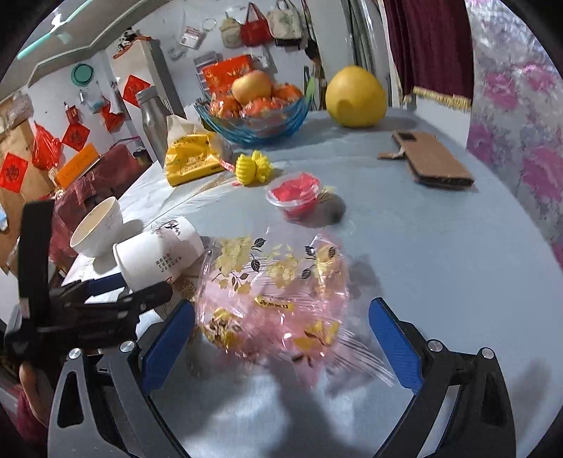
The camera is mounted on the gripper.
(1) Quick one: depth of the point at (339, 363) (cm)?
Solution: 12.0 centimeters
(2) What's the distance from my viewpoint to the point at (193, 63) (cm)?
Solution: 161.1 centimeters
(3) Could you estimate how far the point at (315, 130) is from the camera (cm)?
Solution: 40.9 centimeters
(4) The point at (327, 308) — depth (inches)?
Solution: 4.6 inches
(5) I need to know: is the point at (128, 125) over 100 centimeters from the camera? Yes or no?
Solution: yes
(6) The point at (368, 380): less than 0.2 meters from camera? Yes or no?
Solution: yes
